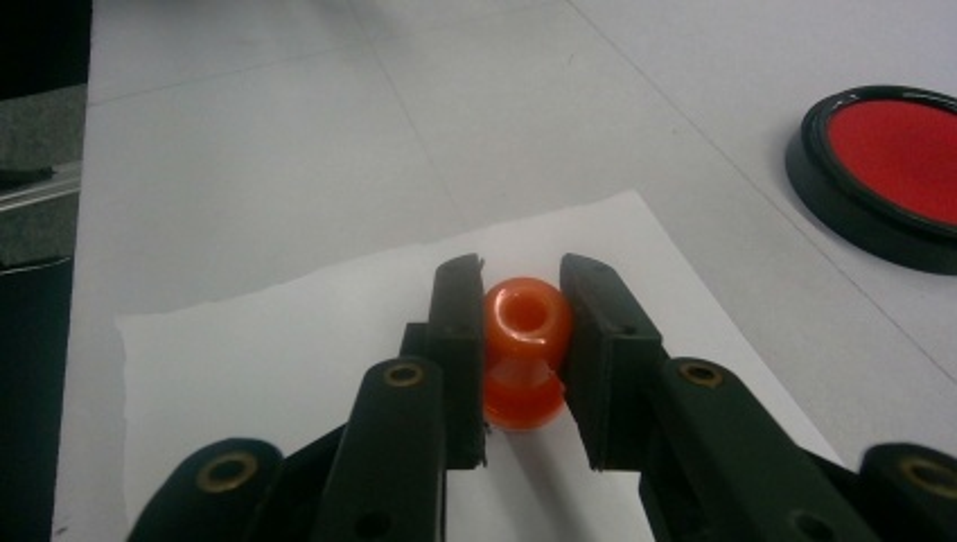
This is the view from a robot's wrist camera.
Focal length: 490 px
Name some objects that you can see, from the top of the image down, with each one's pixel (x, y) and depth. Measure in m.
- red ink pad: [876, 163]; 0.144 m
- white paper sheet: [285, 364]; 0.121 m

